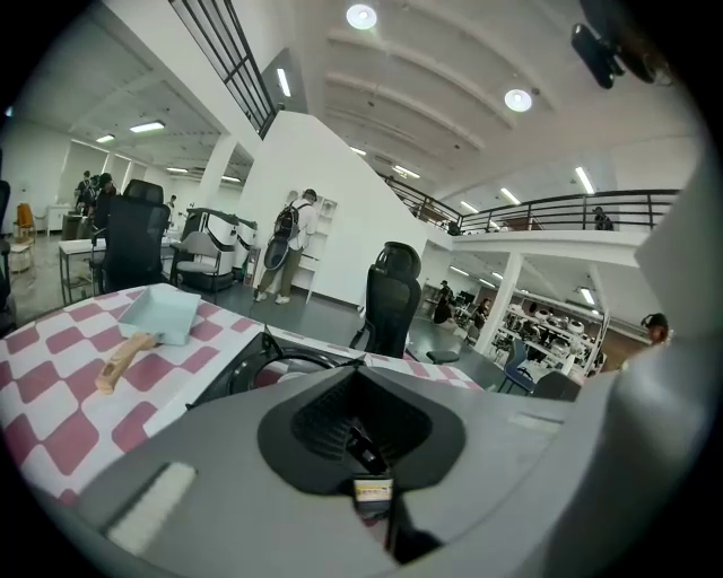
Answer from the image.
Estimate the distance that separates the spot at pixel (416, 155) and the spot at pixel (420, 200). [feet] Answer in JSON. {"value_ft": 8.5}
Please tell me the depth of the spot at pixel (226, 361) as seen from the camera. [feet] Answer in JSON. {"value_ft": 0.6}
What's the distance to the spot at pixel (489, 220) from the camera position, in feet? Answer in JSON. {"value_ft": 12.9}
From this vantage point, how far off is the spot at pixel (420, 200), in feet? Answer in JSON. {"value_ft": 15.8}
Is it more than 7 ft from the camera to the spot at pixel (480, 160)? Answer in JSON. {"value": true}
